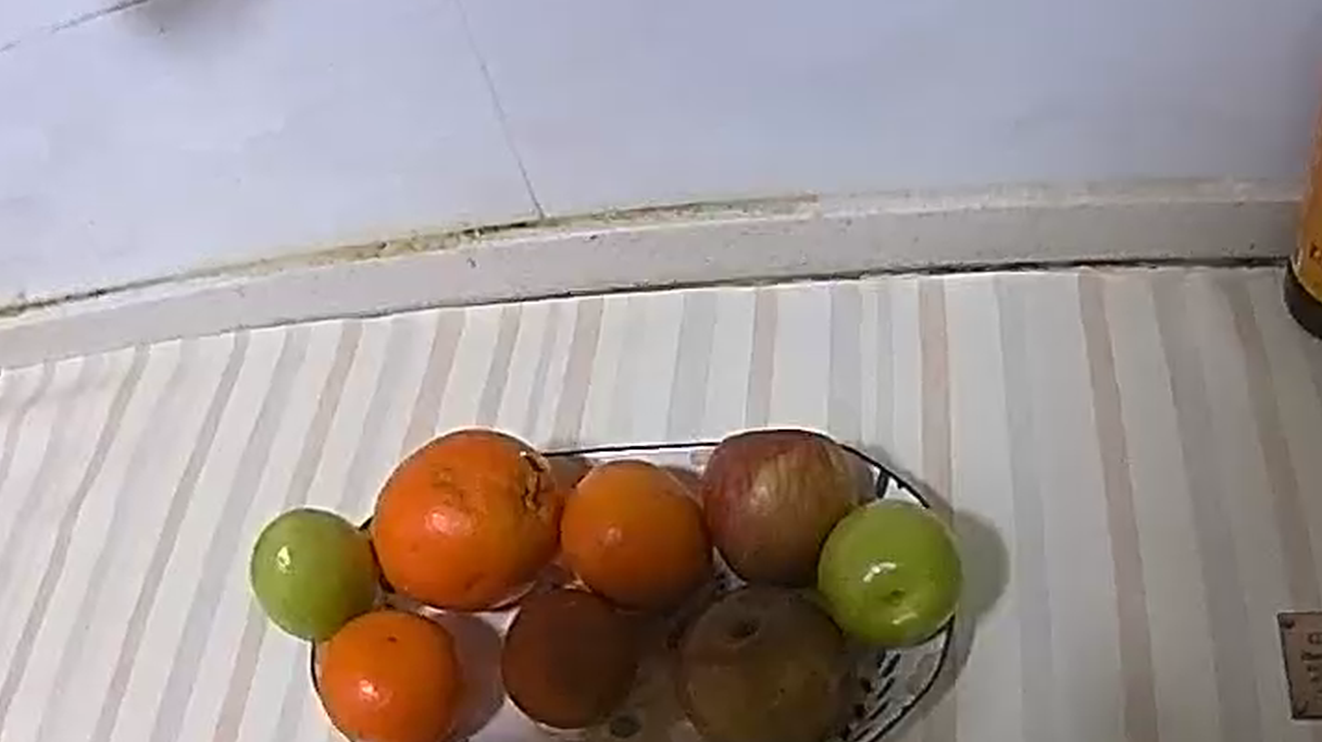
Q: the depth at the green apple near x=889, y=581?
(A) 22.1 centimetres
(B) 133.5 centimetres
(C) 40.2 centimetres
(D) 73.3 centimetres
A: C
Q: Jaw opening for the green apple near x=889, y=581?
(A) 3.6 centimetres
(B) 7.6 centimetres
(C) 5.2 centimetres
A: C
